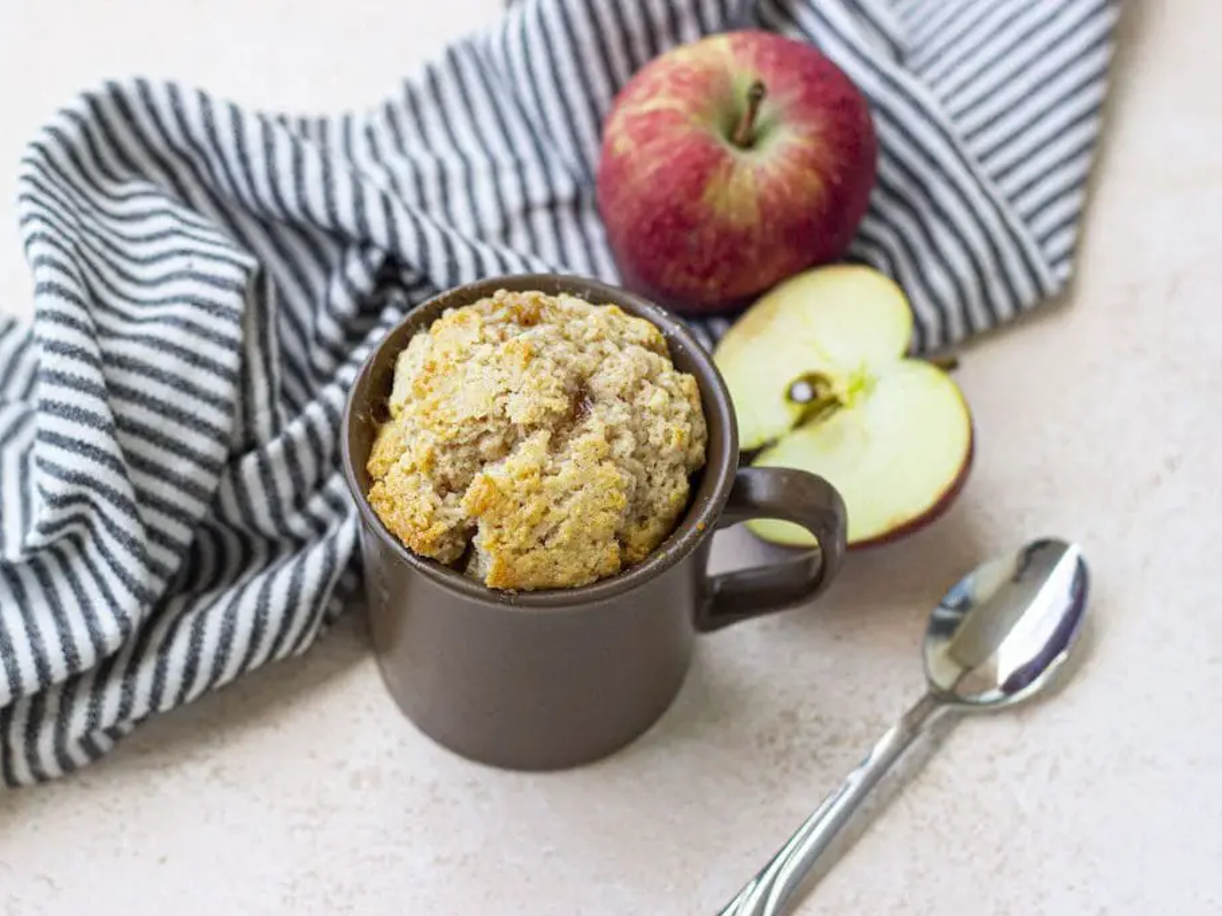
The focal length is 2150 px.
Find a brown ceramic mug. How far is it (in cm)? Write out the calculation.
Pixel: (575, 633)
Opposite edges: (384, 674), (814, 476)
Size in the image = sqrt((814 - 384)^2 + (674 - 476)^2) = 473 px
Real size ≈ 10.4 cm
Depth = focal length * real size / size in the image = 2150 * 10.4 / 473 = 47.3 cm
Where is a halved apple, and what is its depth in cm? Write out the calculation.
Pixel: (846, 402)
Opposite edges: (772, 289), (924, 523)
Size in the image = sqrt((924 - 772)^2 + (523 - 289)^2) = 279 px
Real size ≈ 6.8 cm
Depth = focal length * real size / size in the image = 2150 * 6.8 / 279 = 52.4 cm
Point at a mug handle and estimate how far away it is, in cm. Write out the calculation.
Pixel: (790, 571)
Opposite edges: (719, 629), (817, 474)
Size in the image = sqrt((817 - 719)^2 + (629 - 474)^2) = 183 px
Real size ≈ 4.0 cm
Depth = focal length * real size / size in the image = 2150 * 4.0 / 183 = 47.0 cm
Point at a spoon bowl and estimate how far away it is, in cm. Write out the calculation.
Pixel: (1006, 626)
Opposite edges: (936, 699), (1080, 551)
Size in the image = sqrt((1080 - 936)^2 + (699 - 551)^2) = 206 px
Real size ≈ 5.0 cm
Depth = focal length * real size / size in the image = 2150 * 5.0 / 206 = 52.2 cm
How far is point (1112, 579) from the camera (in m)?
0.53
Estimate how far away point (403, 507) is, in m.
0.45
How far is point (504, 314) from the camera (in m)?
0.46
